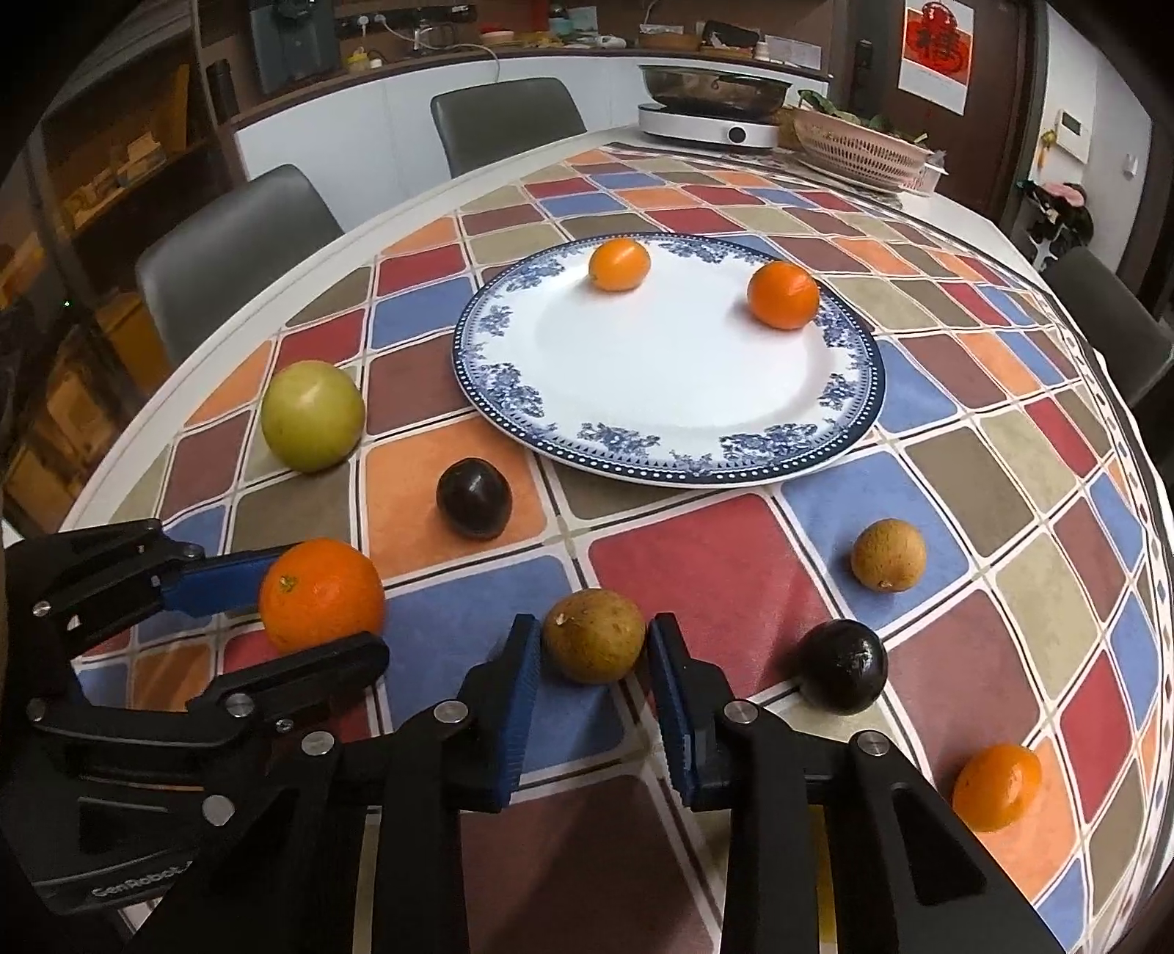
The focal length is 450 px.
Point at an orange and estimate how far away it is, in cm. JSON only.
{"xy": [323, 591], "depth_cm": 10.5}
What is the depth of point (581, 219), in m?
0.32
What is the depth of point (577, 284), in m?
0.24
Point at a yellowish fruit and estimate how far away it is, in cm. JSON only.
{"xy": [890, 548], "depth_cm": 12.2}
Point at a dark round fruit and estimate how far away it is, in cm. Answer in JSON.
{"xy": [475, 498], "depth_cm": 14.2}
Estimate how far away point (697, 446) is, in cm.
16.2
